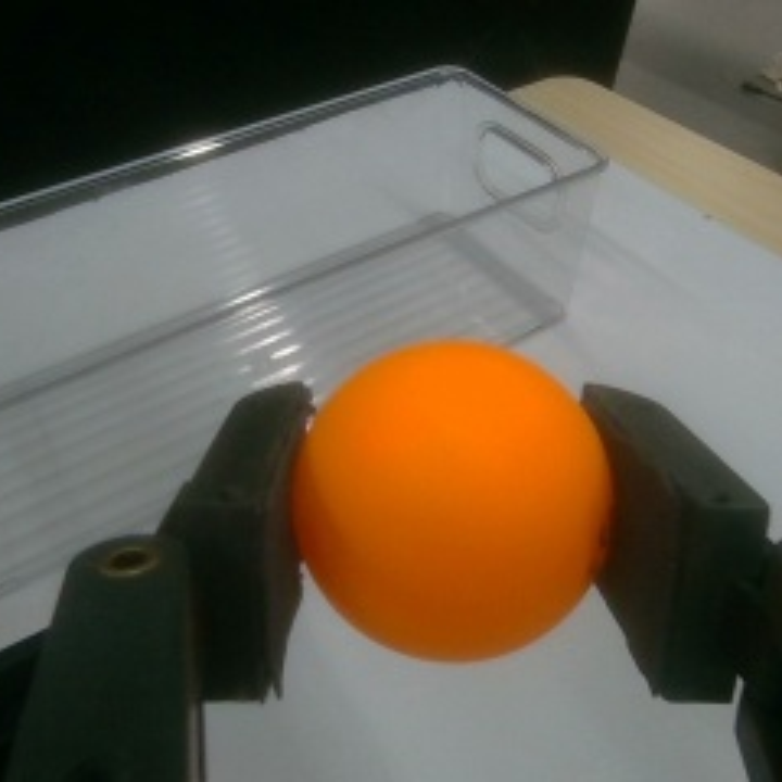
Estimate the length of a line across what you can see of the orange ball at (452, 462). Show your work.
Actual size ≈ 3.6 cm
Edges: (452, 343), (452, 659)
Size in pixels = 659 − 343 = 316 px
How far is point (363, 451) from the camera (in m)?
0.08
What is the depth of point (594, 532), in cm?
8.0
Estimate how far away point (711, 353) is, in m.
0.29
